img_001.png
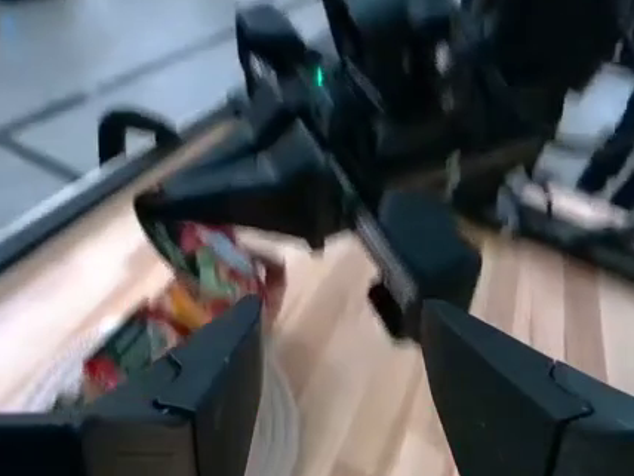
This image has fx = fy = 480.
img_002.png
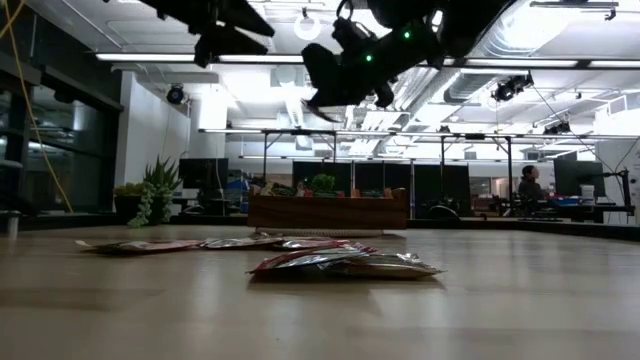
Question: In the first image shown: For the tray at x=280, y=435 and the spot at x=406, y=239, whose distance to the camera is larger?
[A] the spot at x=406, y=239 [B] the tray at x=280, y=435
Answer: B

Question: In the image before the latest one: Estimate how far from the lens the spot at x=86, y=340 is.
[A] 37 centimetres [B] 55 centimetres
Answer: A

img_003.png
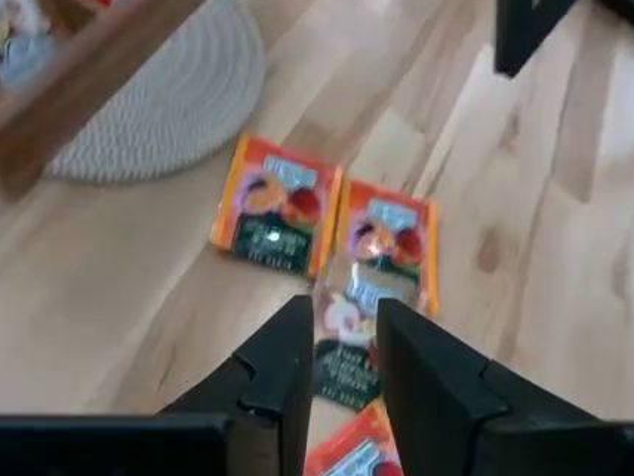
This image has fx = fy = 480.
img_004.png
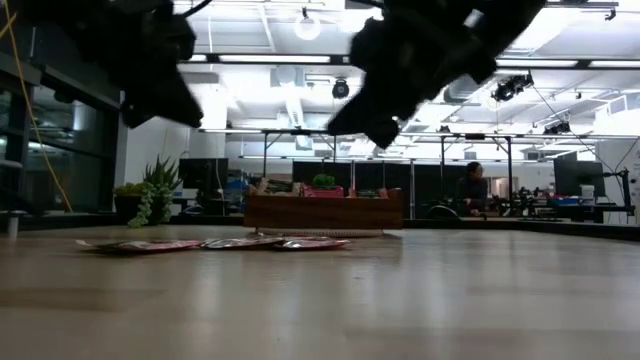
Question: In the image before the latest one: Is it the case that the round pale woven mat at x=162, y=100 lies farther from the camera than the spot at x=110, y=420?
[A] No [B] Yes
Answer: B

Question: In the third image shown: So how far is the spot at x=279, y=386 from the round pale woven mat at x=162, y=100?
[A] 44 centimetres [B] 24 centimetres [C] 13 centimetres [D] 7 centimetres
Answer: B

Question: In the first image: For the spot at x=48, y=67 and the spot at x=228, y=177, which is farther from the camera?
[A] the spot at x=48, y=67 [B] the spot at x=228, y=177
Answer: A

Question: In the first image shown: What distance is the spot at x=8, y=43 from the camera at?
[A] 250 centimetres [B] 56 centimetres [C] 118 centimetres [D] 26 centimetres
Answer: A

